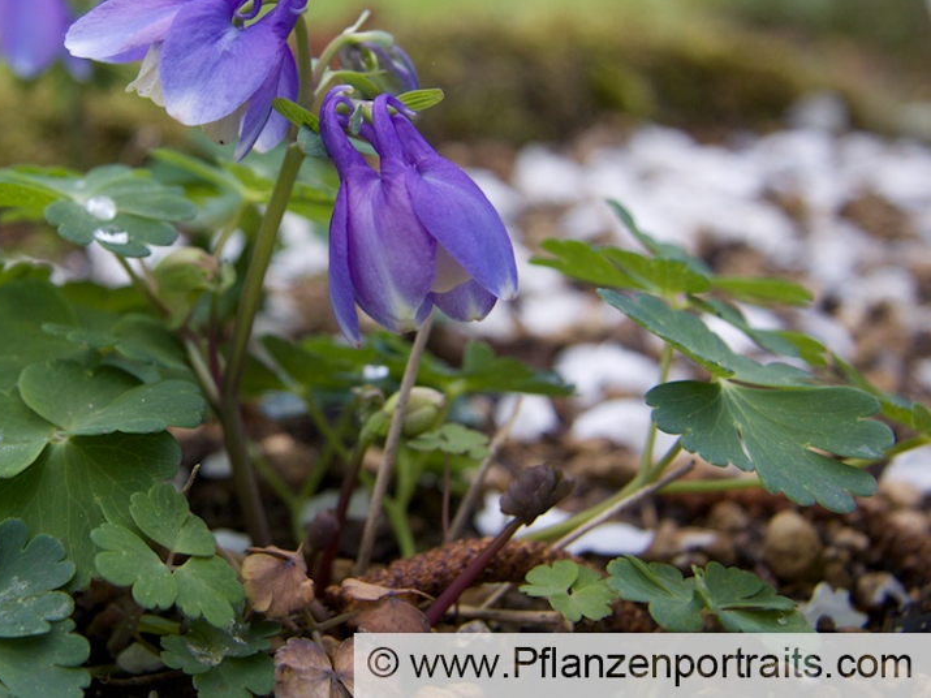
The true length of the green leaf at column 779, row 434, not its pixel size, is 4.2 cm.
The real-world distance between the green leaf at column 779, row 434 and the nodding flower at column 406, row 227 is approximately 7.6 cm.
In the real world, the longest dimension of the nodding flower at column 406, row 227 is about 4.2 cm.
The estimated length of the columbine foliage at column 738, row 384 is 7.2 cm.
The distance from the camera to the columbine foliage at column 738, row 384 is 29.0 cm.
